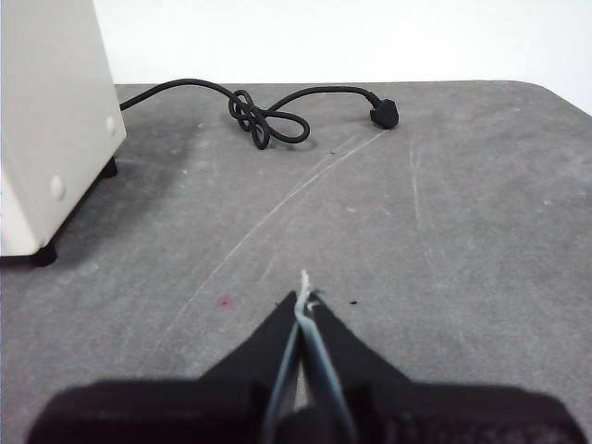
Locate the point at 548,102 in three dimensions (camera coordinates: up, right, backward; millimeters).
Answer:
(179, 368, -631)

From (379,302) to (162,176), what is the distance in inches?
10.69

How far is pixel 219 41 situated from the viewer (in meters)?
0.68

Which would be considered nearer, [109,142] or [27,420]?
[27,420]

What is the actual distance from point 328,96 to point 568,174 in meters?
0.35

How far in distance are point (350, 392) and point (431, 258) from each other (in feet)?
0.90

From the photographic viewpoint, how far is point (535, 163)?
462mm

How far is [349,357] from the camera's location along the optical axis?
0.09 m

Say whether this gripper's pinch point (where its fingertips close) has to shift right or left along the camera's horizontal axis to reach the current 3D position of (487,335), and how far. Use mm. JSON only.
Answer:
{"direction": "right", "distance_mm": 117}

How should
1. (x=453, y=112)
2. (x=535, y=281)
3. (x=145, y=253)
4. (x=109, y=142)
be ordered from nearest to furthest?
(x=535, y=281) → (x=145, y=253) → (x=109, y=142) → (x=453, y=112)

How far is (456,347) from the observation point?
257mm

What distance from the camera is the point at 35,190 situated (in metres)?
0.28

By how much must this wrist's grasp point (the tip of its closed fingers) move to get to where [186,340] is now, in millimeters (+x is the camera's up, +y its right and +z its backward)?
(-49, -73, -126)

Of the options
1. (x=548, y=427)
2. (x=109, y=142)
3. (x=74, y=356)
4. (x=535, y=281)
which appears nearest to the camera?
(x=548, y=427)

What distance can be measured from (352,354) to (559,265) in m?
0.30

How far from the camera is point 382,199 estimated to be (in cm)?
40.1

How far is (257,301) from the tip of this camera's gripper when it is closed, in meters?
0.16

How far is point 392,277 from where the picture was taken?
12.18 inches

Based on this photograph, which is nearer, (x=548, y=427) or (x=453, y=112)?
(x=548, y=427)

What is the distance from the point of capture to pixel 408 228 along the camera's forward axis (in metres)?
0.36

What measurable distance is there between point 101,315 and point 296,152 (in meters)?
0.29

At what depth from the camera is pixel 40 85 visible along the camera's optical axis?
28.8cm

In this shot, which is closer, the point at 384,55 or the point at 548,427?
the point at 548,427

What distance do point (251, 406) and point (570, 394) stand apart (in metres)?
0.25

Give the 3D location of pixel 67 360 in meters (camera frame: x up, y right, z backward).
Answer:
(-0.083, -0.140, -0.248)

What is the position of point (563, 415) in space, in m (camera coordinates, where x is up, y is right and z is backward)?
(-0.025, 0.033, -0.053)

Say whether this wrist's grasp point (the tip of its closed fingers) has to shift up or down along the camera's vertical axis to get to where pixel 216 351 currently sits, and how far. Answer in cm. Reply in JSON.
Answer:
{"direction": "down", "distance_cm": 5.4}
